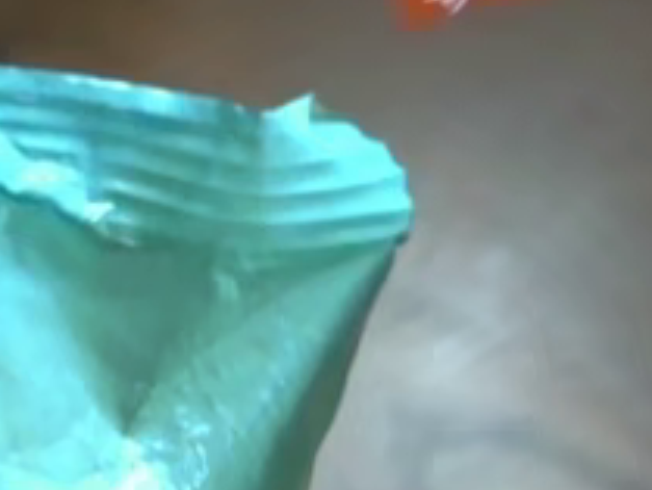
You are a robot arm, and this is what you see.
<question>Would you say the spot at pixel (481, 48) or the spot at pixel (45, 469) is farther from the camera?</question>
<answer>the spot at pixel (481, 48)</answer>
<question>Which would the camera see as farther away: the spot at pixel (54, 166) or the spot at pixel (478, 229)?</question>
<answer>the spot at pixel (478, 229)</answer>
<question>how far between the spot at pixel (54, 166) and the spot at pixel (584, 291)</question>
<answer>~8.2 in</answer>
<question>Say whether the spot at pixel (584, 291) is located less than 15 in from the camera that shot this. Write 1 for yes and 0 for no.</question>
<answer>1</answer>
